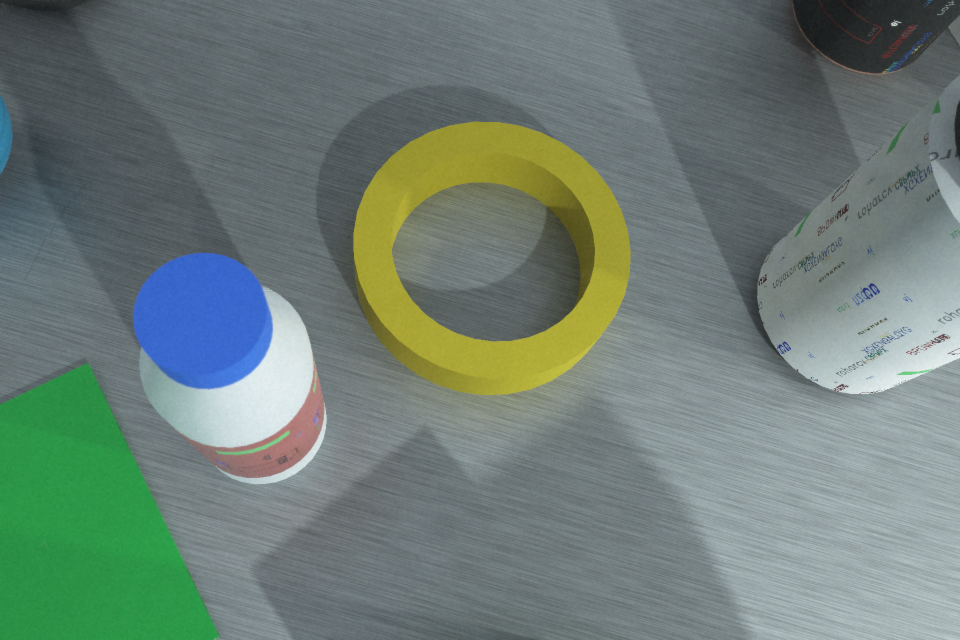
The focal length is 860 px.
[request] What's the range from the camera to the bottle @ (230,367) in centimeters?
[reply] Depth: 19.6 cm.
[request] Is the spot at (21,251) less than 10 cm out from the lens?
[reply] No
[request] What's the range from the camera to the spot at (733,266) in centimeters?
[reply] 35.3 cm, roughly.
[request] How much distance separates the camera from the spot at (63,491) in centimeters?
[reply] Approximately 29.2 cm.
